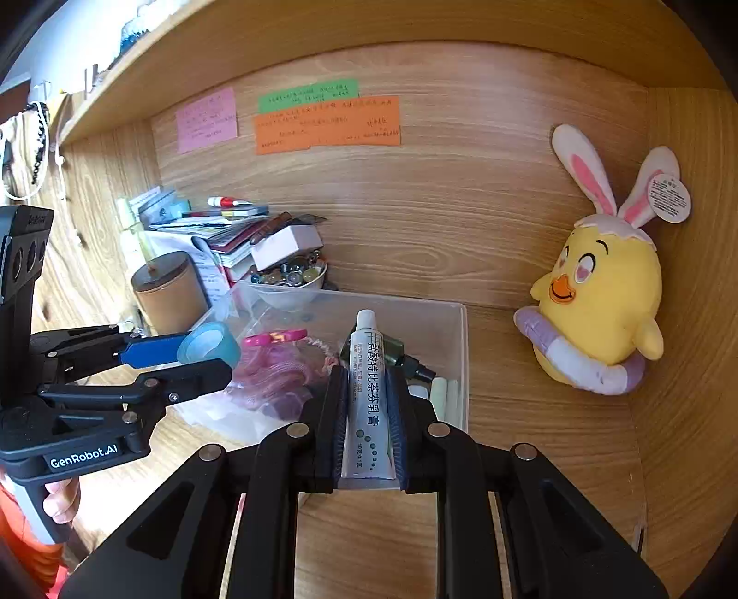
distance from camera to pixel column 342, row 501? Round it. Approximately 19cm
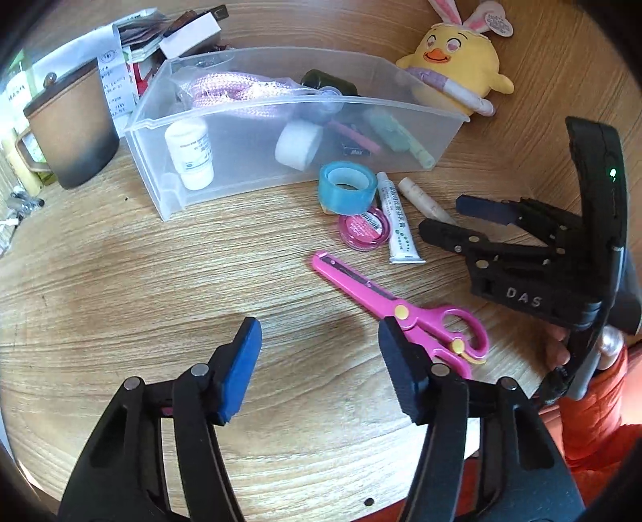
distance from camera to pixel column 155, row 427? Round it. Approximately 5cm
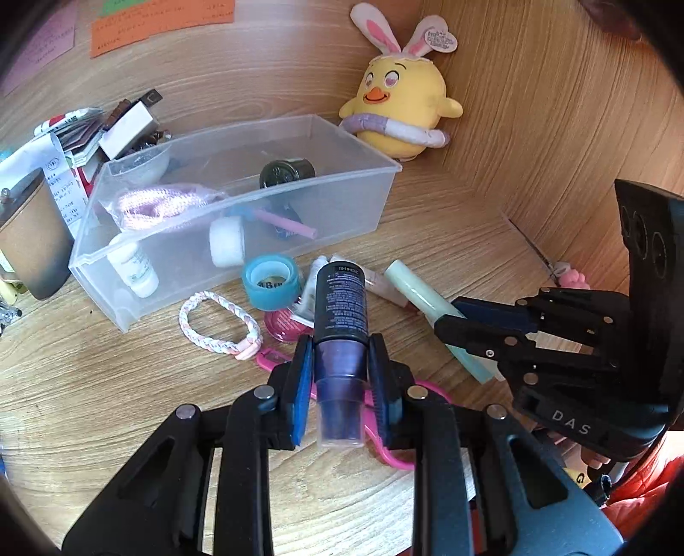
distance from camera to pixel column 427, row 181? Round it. Approximately 35cm
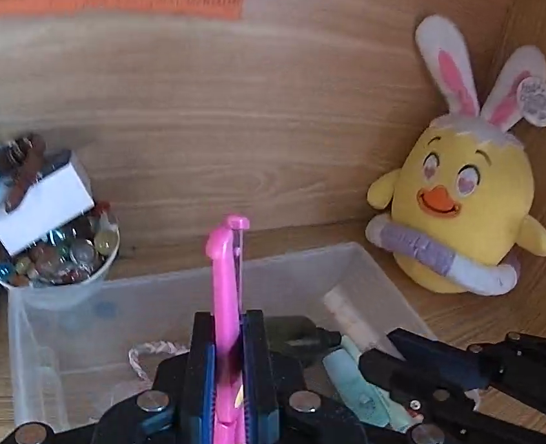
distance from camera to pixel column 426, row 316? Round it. Approximately 37cm
